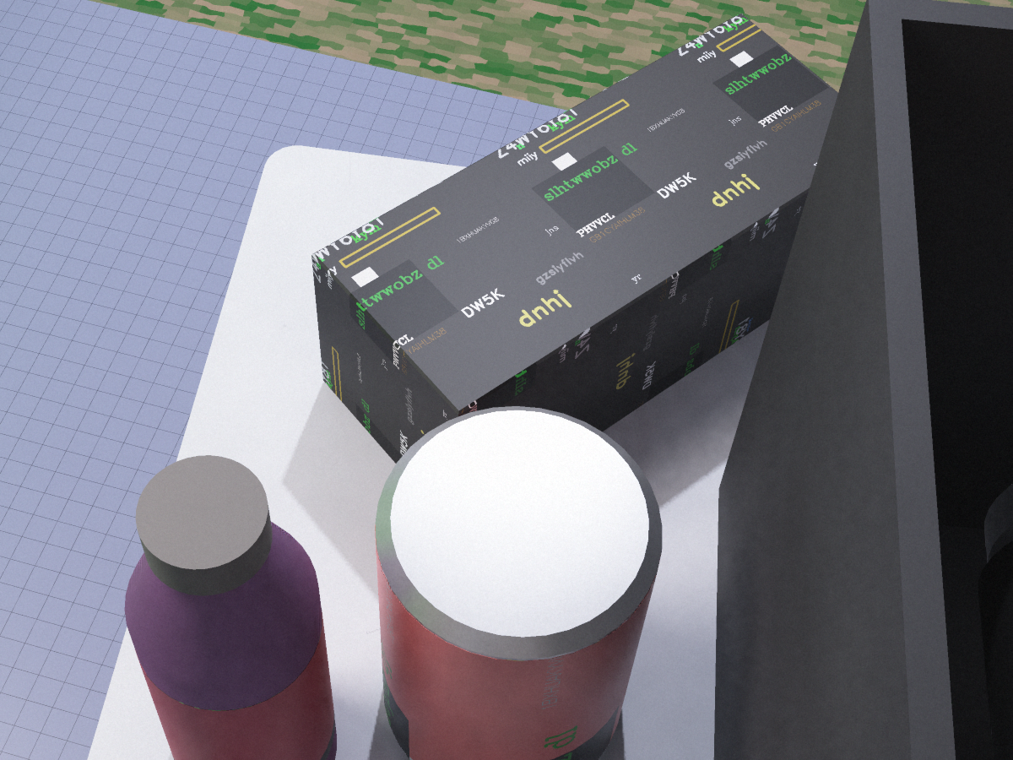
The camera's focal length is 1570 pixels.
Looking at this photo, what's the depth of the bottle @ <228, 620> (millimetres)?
372mm
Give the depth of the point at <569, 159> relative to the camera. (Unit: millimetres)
524mm
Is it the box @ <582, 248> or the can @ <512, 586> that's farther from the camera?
The box
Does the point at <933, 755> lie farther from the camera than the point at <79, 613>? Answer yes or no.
No
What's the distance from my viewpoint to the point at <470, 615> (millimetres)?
386mm
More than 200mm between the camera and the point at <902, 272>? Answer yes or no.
Yes
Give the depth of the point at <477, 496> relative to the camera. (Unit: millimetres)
405mm
